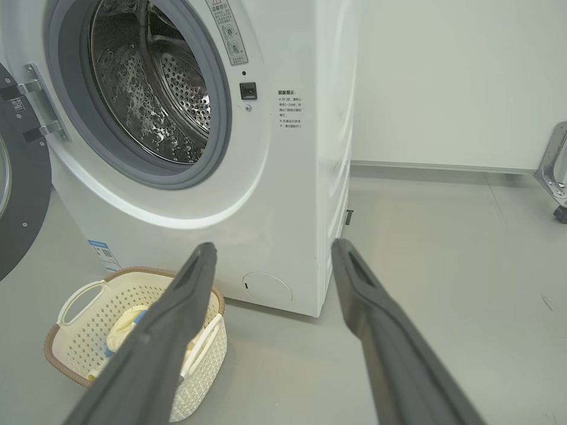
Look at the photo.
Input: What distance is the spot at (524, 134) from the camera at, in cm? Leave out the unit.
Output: 86
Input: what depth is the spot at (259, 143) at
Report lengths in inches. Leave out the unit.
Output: 16
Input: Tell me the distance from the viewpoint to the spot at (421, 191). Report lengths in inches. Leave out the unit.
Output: 39
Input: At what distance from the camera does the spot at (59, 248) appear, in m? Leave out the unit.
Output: 0.90
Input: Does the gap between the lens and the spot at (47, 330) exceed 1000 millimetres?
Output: No.
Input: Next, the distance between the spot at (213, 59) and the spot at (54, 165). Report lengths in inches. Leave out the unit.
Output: 17
